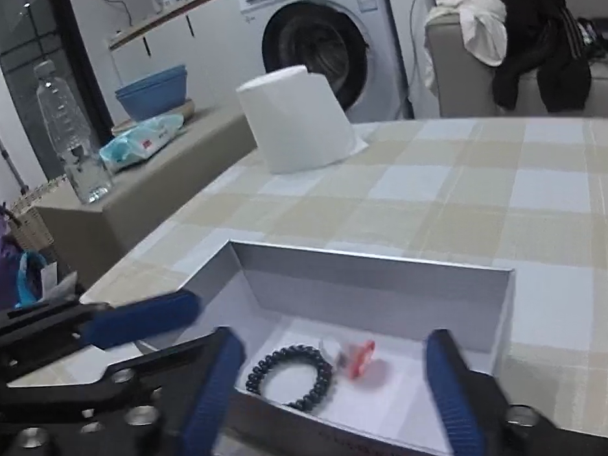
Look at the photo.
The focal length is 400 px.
> Width of the white paper roll seen at (295, 117) please. Measure in centimetres. A rough figure will do. Answer in JSON.
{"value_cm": 12}
> Depth to the grey box seen at (281, 307), please. Measure in centimetres. A rough figure will do. Answer in JSON.
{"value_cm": 28}
> Camera distance of the white paper roll seen at (295, 117)? Measure in centimetres. A rough figure will do. Answer in JSON.
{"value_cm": 47}
